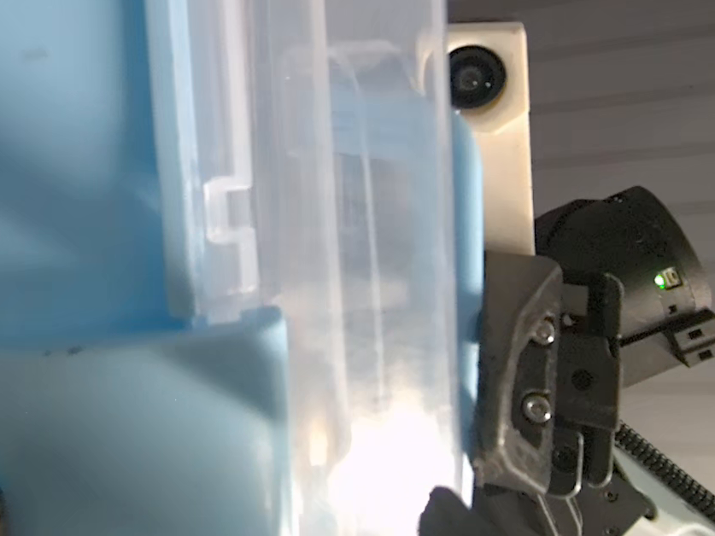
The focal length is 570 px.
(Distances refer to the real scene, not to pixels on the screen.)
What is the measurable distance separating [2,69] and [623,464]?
0.999ft

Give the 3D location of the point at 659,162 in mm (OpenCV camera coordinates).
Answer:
(302, -109, 687)

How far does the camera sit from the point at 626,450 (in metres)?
0.32

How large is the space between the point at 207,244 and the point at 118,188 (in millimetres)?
17

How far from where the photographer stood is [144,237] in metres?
0.09

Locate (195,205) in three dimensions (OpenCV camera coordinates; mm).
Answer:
(-27, -10, 90)

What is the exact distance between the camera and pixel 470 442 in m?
0.17

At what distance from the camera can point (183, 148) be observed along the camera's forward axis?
87 millimetres

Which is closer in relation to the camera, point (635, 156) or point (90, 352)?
point (90, 352)

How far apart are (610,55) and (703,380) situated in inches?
12.77

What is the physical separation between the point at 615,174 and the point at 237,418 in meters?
0.67

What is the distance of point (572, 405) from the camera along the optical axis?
213 millimetres

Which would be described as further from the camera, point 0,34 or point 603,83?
point 603,83

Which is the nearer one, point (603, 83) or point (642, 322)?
point (642, 322)

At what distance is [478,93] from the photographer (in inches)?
7.90

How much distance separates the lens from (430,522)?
10.0 centimetres

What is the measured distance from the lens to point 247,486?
0.301ft
